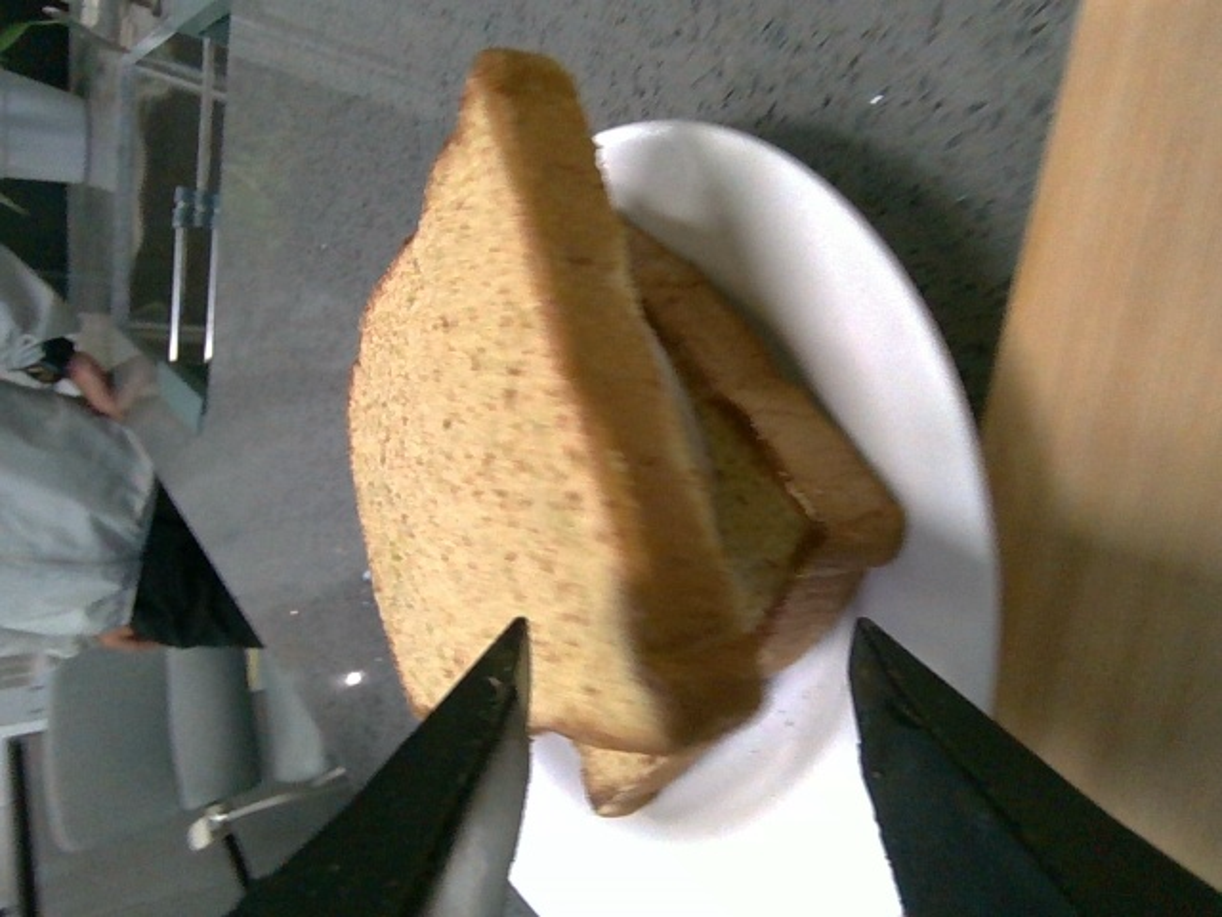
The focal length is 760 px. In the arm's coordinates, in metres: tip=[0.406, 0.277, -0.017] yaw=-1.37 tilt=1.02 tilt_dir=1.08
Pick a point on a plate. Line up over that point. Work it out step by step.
Plate: at (766, 830)
Where the gripper would land: (671, 638)
Offset right in the image ≈ -0.021 m (measured in the arm's xy plane; from this camera angle, the point appears right of the landing spot)
Offset up in the image ≈ -0.045 m
Image right, in the arm's axes = (cos(yaw), sin(yaw)) = (cos(-1.37), sin(-1.37)) = (0.199, -0.980)
Image up, in the arm's axes = (-sin(yaw), cos(yaw)) = (0.980, 0.199)
Move = offset right · image right + offset up · image up = -0.021 · (0.199, -0.980) + (-0.045) · (0.980, 0.199) = (-0.048, 0.012) m
Target = tip + move = (0.406, 0.277) + (-0.048, 0.012) = (0.358, 0.289) m
Distance to move = √((-0.048)² + 0.012²) = 0.049 m
Lined up already (within 0.02 m)? 0.049 ≥ 0.02, so no
